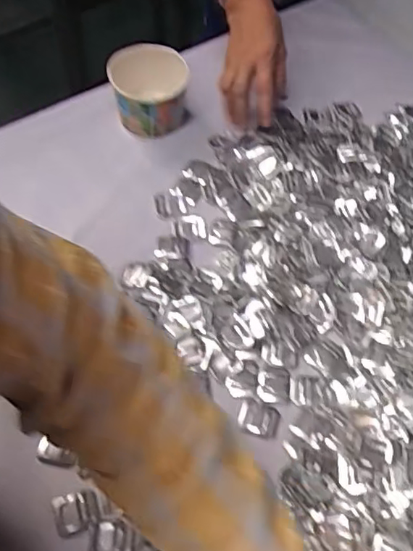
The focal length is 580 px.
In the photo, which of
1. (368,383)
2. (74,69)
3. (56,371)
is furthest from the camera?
(74,69)

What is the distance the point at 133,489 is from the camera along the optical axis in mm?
365

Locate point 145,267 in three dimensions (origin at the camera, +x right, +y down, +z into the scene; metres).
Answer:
(-0.063, -0.009, 0.607)

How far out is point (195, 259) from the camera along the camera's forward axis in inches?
24.22

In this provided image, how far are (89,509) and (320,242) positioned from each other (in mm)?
335

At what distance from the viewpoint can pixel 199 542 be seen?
0.35 m

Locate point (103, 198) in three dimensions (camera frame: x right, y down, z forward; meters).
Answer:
(-0.119, -0.090, 0.666)

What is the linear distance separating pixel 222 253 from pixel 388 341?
0.19 metres

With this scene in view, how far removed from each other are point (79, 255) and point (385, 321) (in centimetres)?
34.1

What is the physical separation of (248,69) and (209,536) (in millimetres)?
498

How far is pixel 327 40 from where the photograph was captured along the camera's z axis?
0.82 metres

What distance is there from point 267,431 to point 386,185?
0.993 ft

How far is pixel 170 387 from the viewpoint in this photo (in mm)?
376

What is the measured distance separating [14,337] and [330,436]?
33.3 centimetres

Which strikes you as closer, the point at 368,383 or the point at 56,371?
the point at 56,371

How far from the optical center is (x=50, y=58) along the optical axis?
5.382ft

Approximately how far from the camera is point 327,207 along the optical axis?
638 millimetres

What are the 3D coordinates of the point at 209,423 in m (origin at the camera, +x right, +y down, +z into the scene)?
(0.002, 0.094, 0.374)

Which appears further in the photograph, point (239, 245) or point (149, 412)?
point (239, 245)

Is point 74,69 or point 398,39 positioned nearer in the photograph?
point 398,39

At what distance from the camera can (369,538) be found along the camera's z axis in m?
0.48

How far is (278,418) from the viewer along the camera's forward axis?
542mm

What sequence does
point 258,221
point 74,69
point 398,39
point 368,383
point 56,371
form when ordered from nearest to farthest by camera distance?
point 56,371, point 368,383, point 258,221, point 398,39, point 74,69
